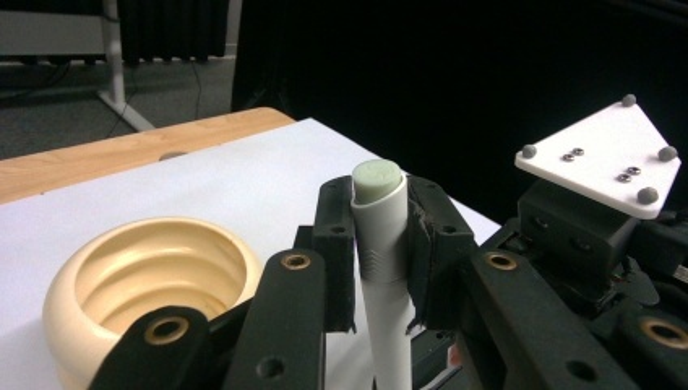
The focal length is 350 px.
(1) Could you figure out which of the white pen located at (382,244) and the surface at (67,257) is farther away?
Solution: The surface at (67,257).
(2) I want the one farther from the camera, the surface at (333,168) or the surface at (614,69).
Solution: The surface at (614,69).
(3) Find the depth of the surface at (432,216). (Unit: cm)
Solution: Around 8.3 centimetres.
